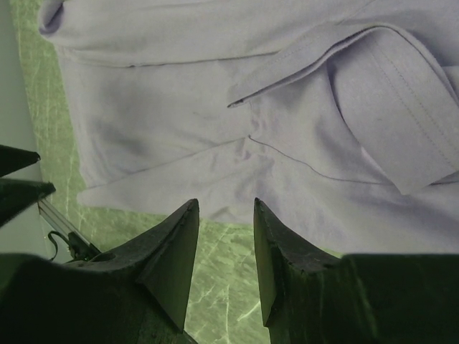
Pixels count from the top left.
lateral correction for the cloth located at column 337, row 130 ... 0.072 m to the right
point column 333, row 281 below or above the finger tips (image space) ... below
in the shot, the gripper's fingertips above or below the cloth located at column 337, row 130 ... below
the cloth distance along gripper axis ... 0.058 m
